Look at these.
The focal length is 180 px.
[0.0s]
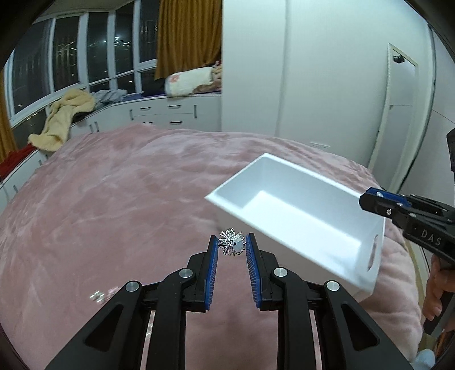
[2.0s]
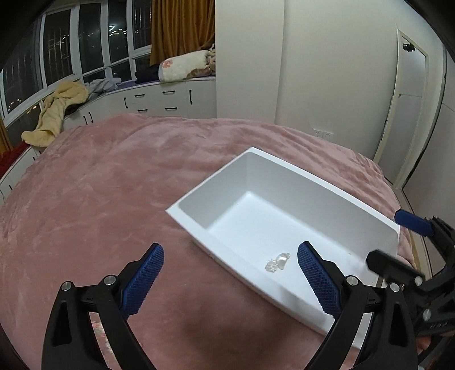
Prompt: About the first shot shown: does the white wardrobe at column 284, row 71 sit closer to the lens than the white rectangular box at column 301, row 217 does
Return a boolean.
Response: false

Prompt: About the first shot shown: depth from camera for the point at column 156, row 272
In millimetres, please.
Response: 264

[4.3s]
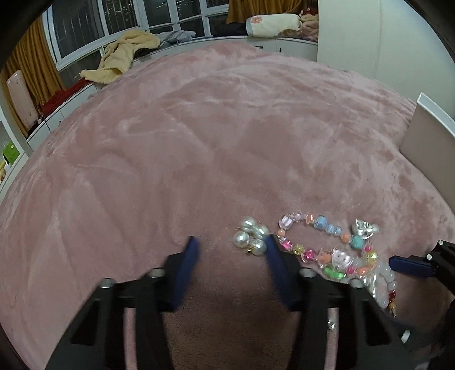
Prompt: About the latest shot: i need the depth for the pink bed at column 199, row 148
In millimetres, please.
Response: 169

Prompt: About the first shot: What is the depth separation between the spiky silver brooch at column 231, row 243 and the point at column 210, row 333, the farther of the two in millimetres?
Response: 75

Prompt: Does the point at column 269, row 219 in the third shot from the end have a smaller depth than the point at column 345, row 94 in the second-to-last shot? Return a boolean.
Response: true

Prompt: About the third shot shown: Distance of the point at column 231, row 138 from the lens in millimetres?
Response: 176

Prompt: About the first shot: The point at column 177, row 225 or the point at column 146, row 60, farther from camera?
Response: point at column 146, row 60

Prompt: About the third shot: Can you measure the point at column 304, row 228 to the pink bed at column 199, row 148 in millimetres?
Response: 122

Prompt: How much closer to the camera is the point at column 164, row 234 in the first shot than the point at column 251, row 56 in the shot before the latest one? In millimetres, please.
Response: 418

